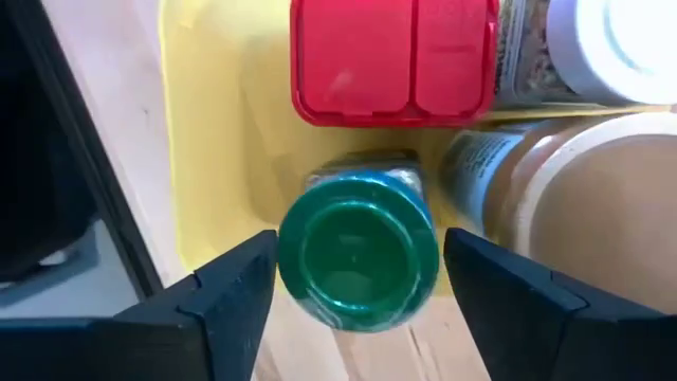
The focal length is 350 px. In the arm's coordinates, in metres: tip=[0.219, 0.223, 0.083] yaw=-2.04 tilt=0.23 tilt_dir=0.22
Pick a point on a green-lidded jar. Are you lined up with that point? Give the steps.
Green-lidded jar: pixel (358, 254)
Where the gripper would land: (369, 245)
Gap right in the picture ≈ -0.002 m
Gap up in the picture ≈ 0.002 m
Picture right, in the arm's axes = (cos(yaw), sin(yaw)) = (cos(-2.04), sin(-2.04)) = (-0.452, -0.892)
Picture up, in the arm's axes = (-sin(yaw), cos(yaw)) = (0.892, -0.452)
Move = gap right × picture right + gap up × picture up = -0.002 × (-0.452, -0.892) + 0.002 × (0.892, -0.452) = (0.003, 0.001) m
Goal = tip + move = (0.219, 0.223) + (0.003, 0.001) = (0.222, 0.224) m
Distance to move = √(0.003² + 0.001²) = 0.003 m
Lined up (within 0.02 m)? 0.003 < 0.02, so yes
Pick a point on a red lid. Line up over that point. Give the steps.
Red lid: pixel (394, 58)
Where the gripper would land: (369, 245)
Gap right in the picture ≈ 0.006 m
Gap up in the picture ≈ 0.058 m
Picture right, in the arm's axes = (cos(yaw), sin(yaw)) = (cos(-2.04), sin(-2.04)) = (-0.452, -0.892)
Picture up, in the arm's axes = (-sin(yaw), cos(yaw)) = (0.892, -0.452)
Move = gap right × picture right + gap up × picture up = 0.006 × (-0.452, -0.892) + 0.058 × (0.892, -0.452) = (0.049, -0.032) m
Goal = tip + move = (0.219, 0.223) + (0.049, -0.032) = (0.268, 0.191) m
Distance to move = √(0.049² + (-0.032)²) = 0.059 m
Lined up before moving (within 0.02 m)? 0.059 ≥ 0.02, so no
